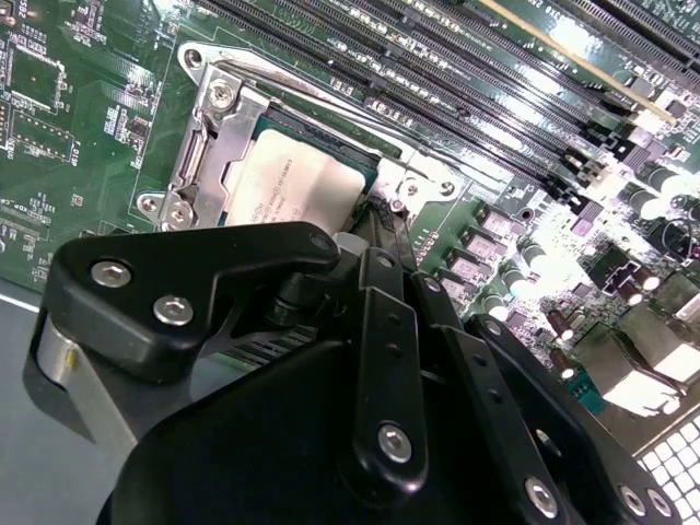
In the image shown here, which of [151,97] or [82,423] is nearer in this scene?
[82,423]

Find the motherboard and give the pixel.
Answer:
[77,121]

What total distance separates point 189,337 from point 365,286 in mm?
46

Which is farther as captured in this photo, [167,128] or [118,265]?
[167,128]

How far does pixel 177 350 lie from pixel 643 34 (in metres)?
0.149

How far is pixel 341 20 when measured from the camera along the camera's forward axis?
0.128 metres

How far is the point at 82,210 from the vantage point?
0.542 ft

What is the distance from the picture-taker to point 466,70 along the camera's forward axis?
135mm

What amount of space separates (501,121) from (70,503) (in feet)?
0.996

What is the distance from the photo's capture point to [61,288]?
0.221ft

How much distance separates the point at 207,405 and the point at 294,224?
5.8 cm

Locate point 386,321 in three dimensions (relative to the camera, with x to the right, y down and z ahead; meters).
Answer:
(0.008, 0.013, 0.092)

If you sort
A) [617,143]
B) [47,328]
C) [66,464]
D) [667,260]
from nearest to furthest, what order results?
[47,328], [617,143], [667,260], [66,464]

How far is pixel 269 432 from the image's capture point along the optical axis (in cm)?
6.5

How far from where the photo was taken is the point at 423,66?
5.30 inches

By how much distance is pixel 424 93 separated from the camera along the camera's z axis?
139mm

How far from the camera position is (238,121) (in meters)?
0.140

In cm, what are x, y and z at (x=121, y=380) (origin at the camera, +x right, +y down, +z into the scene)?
(-3.6, 1.9, 6.9)
